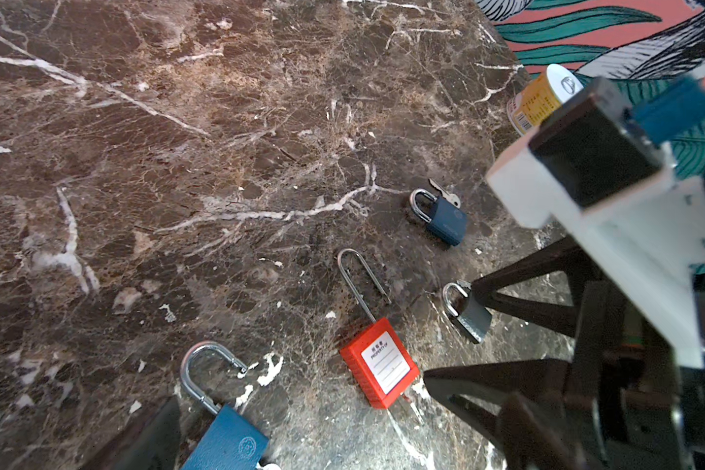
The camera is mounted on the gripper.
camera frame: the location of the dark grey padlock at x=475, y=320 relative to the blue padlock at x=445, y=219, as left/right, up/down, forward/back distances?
right by 1.6 centimeters; down by 8.3 centimeters; back by 3.0 centimeters
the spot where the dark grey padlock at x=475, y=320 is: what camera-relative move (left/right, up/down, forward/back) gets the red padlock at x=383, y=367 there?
right by 8.9 centimeters; up by 1.5 centimeters; forward by 5.7 centimeters
